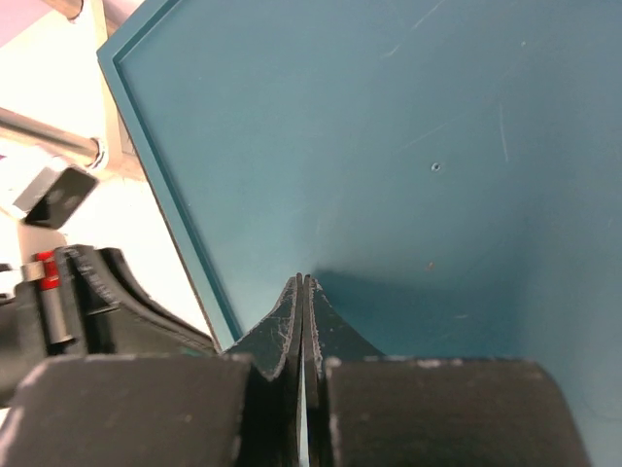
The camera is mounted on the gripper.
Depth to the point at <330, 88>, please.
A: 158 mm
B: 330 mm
A
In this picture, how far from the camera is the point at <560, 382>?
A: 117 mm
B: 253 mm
A
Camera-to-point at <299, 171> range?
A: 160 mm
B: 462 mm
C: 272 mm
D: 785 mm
A
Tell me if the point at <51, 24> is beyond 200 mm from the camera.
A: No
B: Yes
B
